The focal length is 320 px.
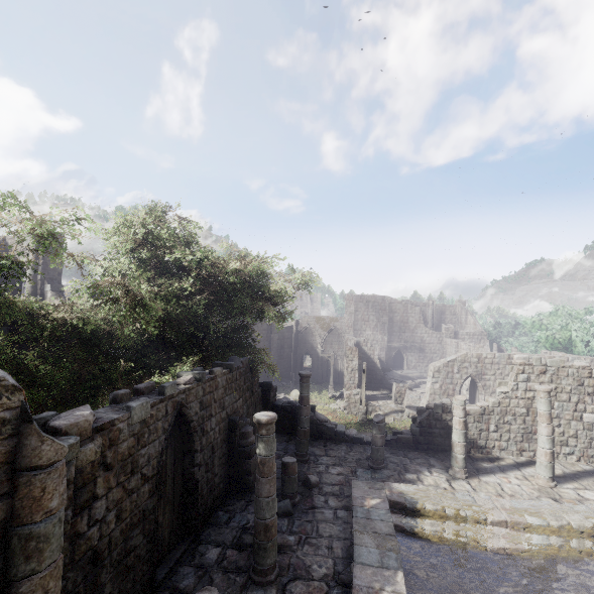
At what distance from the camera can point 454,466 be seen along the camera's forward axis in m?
13.9

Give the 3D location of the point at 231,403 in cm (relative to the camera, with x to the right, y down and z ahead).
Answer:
(-254, 420, 1278)

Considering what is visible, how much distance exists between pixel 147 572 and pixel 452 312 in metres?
57.0

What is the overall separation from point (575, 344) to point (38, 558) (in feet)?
150

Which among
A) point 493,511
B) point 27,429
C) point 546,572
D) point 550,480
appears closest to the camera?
point 27,429

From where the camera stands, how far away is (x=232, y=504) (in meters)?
11.7

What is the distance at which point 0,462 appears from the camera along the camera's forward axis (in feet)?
13.4

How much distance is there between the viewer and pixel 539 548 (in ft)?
33.2

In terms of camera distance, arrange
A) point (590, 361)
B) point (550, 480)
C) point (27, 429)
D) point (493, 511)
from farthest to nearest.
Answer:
point (590, 361), point (550, 480), point (493, 511), point (27, 429)

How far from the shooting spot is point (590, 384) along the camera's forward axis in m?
15.5

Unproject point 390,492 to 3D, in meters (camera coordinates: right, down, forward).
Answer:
(3.47, 7.21, 11.98)

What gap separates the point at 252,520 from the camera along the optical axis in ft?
35.2

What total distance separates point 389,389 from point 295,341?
1591cm

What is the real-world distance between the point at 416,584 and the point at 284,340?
38.9 meters

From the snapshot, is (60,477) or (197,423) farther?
(197,423)

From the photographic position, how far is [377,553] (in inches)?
345

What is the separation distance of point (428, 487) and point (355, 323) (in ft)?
121

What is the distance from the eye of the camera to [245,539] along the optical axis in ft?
32.2

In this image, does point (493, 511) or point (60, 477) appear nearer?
point (60, 477)

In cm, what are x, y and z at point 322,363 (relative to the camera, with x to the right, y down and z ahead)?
(385, 1007, 4856)

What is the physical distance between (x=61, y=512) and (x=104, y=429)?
1.71 m

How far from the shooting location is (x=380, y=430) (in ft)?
47.8

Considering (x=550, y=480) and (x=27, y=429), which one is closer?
(x=27, y=429)
